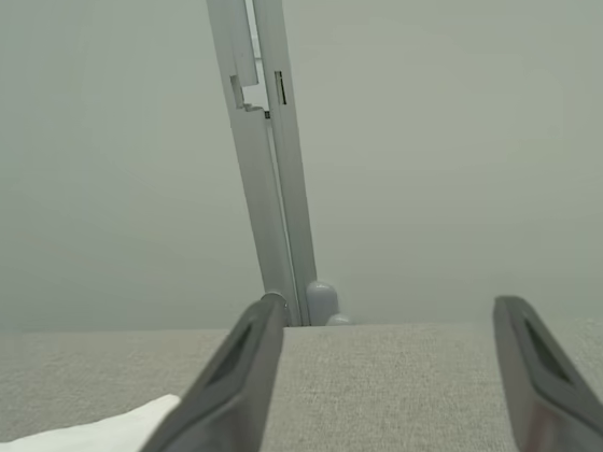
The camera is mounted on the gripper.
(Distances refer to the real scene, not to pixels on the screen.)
From the point at (36,240) to the point at (477,432) it is 0.64 meters.
The point at (70,377) lies at roughly 0.36 meters from the camera.
The point at (477,432) has a depth from the camera of 0.26 meters.
The camera sees the point at (159,86) at a depth of 0.62 meters.
Between the point at (486,447) and the point at (36,240), the more distant from the lens is the point at (36,240).
From the lens, the point at (172,241) is about 0.69 meters away.
distance from the point at (70,377) to the point at (159,86) is roughly 0.36 meters
